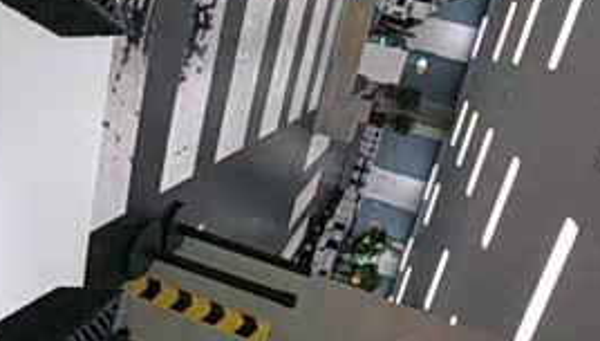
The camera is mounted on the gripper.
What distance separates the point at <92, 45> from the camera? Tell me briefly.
0.59 meters from the camera.

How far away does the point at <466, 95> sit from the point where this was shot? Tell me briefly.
Around 12.74 meters.

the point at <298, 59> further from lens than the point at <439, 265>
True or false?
False.

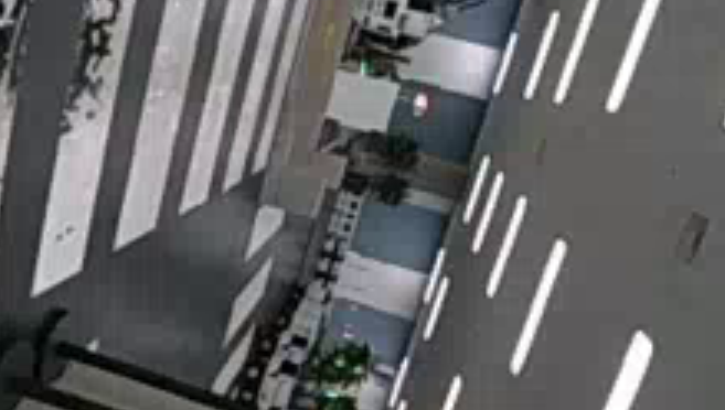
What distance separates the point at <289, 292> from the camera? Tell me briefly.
12.51 meters from the camera.

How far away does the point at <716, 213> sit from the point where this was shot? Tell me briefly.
Around 3.87 meters.

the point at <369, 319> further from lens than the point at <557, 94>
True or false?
True.

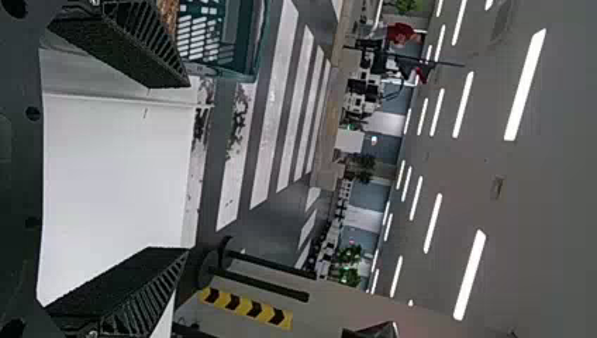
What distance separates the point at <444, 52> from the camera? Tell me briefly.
8.76 meters from the camera.

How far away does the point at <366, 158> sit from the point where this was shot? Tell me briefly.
Around 14.85 meters.

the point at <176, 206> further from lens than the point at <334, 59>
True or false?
False.

